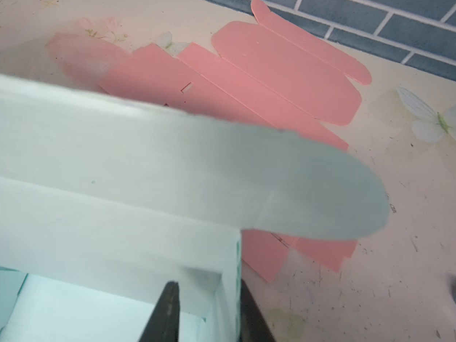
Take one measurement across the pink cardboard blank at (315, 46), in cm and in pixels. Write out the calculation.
Actual size ≈ 20.4 cm
Opposite edges: (250, 6), (371, 81)
Size in the image = sqrt((371 - 250)^2 + (81 - 6)^2) = 142 px
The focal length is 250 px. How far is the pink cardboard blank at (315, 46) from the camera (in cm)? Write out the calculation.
Distance from the camera = focal length * actual size / size in the image = 250 * 20.4 / 142 = 35.9 cm
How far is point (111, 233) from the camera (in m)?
0.10
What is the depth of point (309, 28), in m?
0.41
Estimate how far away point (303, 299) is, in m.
0.21
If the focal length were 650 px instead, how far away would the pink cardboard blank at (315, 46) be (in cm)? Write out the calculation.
Distance from the camera = focal length * actual size / size in the image = 650 * 20.4 / 142 = 93.4 cm
